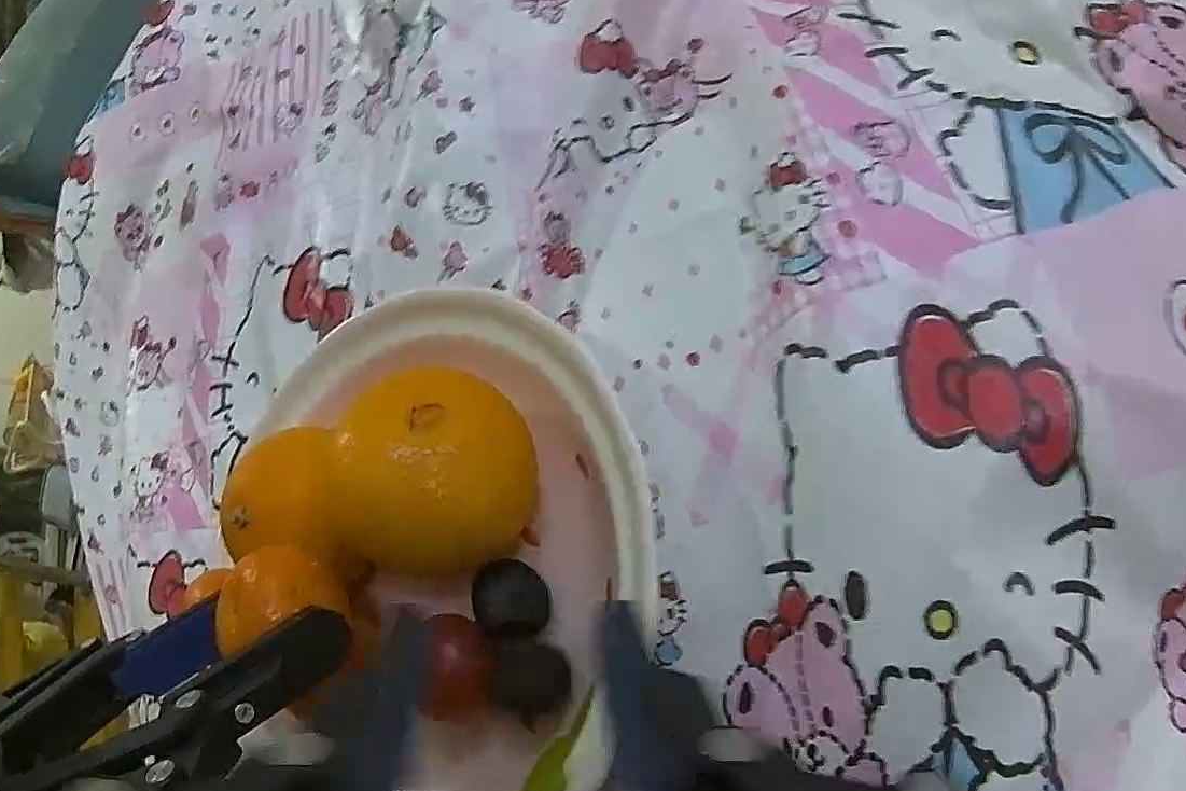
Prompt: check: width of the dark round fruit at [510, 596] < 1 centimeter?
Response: nope

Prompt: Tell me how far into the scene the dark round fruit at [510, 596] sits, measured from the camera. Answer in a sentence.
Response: Seen from the camera, the dark round fruit at [510, 596] lies at a depth of 18.4 centimeters.

